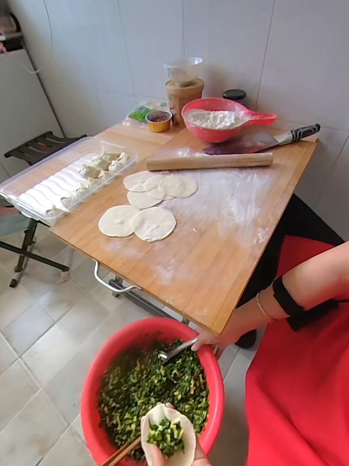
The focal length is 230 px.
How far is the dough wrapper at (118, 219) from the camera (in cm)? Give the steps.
Endpoints: (99, 228), (138, 210)
True size ~ 8.3 cm
Size in the image = sqrt((138 - 99)**2 + (228 - 210)**2) = 43 px
Depth = focal length * true size / size in the image = 230 * 8.3 / 43 = 44.4 cm
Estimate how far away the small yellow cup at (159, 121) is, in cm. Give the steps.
Endpoints: (146, 118), (172, 118)
True size ~ 8.2 cm
Size in the image = 172 - 146 = 26 px
Depth = focal length * true size / size in the image = 230 * 8.2 / 26 = 72.5 cm
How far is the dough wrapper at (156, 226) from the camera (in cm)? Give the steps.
Endpoints: (130, 223), (176, 223)
True size ~ 8.5 cm
Size in the image = 176 - 130 = 46 px
Depth = focal length * true size / size in the image = 230 * 8.5 / 46 = 42.5 cm
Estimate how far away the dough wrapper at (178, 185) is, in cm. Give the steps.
Endpoints: (158, 184), (198, 188)
True size ~ 8.6 cm
Size in the image = sqrt((198 - 158)**2 + (188 - 184)**2) = 40 px
Depth = focal length * true size / size in the image = 230 * 8.6 / 40 = 49.5 cm
